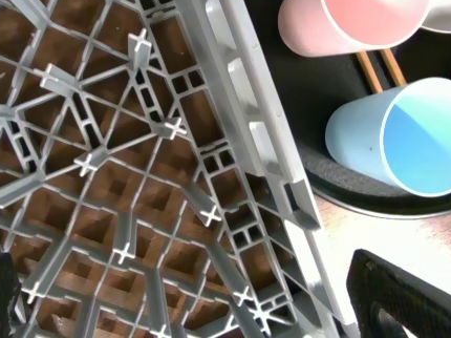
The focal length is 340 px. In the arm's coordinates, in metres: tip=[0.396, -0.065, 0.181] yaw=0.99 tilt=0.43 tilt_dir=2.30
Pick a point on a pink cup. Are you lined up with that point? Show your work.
Pink cup: at (373, 2)
Where the gripper would land: (158, 181)
Offset right in the image ≈ 0.142 m
Offset up in the image ≈ 0.129 m
Image right, in the arm's axes = (cos(yaw), sin(yaw)) = (cos(0.99), sin(0.99)) = (0.549, 0.836)
Image up, in the arm's axes = (-sin(yaw), cos(yaw)) = (-0.836, 0.549)
Move = offset right × image right + offset up × image up = 0.142 × (0.549, 0.836) + 0.129 × (-0.836, 0.549) = (-0.030, 0.190) m
Target = tip + move = (0.396, -0.065) + (-0.030, 0.190) = (0.366, 0.125) m
Length of the move = √((-0.030)² + 0.190²) = 0.192 m
Lined up (within 0.02 m)? 0.192 ≥ 0.02, so no
